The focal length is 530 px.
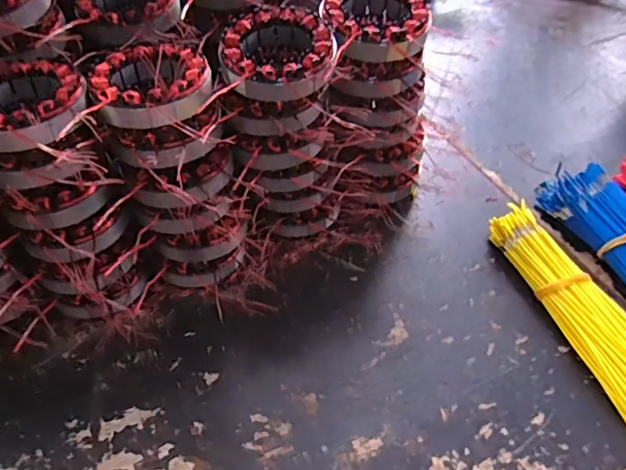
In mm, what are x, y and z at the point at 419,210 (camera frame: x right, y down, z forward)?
(108, -25, 549)

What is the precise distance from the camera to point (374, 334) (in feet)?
1.482

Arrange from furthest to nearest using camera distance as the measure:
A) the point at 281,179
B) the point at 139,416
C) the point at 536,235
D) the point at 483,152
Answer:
the point at 483,152 > the point at 536,235 > the point at 281,179 > the point at 139,416

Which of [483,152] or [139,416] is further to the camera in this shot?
[483,152]

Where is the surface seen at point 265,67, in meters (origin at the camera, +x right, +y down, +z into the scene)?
(-0.035, -0.120, 0.375)

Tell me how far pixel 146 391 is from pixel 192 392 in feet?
0.121

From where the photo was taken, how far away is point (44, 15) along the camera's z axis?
0.413m

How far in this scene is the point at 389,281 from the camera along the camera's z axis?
49.0 cm

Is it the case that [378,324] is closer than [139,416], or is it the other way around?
[139,416]

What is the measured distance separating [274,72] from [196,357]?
233mm

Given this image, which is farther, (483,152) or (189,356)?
(483,152)

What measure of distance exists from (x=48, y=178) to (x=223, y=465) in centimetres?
23.5

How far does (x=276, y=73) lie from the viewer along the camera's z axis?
375 millimetres

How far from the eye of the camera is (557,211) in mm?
531

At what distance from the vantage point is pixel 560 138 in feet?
2.071

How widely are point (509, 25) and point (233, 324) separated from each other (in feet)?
2.090

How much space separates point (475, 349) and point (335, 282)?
13.1cm

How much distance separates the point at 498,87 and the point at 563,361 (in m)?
0.389

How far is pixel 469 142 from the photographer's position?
61.7cm

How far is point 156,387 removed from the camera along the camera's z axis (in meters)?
0.410

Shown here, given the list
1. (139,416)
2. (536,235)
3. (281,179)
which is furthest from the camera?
(536,235)

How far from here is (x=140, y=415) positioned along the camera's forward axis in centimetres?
39.3

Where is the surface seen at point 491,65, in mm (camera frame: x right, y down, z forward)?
(239, -228, 733)
